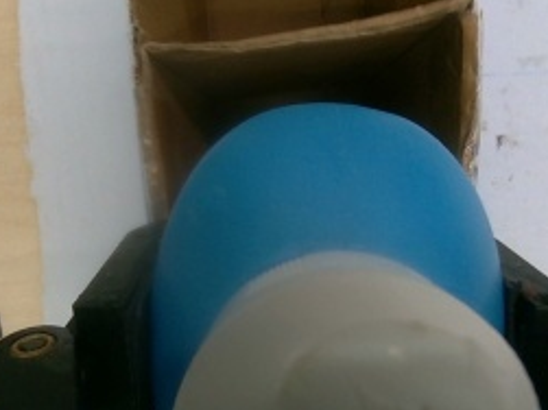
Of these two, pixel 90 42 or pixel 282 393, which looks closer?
pixel 282 393

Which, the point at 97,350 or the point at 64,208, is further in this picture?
the point at 64,208

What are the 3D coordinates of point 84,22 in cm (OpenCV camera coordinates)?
(-12.3, -11.8, 30.7)

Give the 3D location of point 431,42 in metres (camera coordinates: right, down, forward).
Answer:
(0.054, -0.056, 0.166)

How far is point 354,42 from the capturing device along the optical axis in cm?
15.3

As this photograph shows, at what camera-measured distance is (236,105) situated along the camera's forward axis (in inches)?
11.63

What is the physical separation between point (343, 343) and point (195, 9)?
241mm

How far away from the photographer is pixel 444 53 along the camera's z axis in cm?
15.5

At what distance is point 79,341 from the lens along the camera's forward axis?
6.8cm

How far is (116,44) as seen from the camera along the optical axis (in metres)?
0.31

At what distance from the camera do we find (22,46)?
1.019 ft

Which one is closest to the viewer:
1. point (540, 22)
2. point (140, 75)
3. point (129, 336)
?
point (129, 336)

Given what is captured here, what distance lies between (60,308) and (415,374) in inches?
12.89

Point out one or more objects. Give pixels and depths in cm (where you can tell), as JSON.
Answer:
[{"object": "white cap", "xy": [363, 387], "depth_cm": 4.9}, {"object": "bottle", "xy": [330, 206]}]

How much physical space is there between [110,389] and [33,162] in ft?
0.94

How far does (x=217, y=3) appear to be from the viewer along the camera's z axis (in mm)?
297

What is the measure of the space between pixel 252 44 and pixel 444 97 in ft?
0.21

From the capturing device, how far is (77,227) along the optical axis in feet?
1.04
